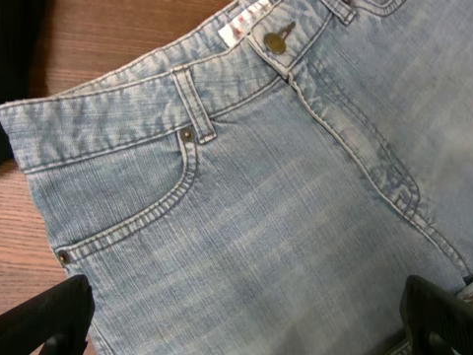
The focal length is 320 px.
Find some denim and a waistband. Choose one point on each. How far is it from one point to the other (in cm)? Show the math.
Denim: pixel (261, 180), depth ~ 23.2 cm
Waistband: pixel (188, 82), depth ~ 21.9 cm
Gap across the image ~ 8.4 cm
Depth gap = 23.2 - 21.9 = 1.3 cm
Total distance = sqrt(gap across the image**2 + depth gap**2) = sqrt(8.4**2 + 1.3**2) = 8.5 cm
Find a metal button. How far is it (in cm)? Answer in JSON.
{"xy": [186, 131], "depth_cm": 22.1}
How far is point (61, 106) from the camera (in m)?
0.20
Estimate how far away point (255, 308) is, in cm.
22.1
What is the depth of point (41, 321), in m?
0.07
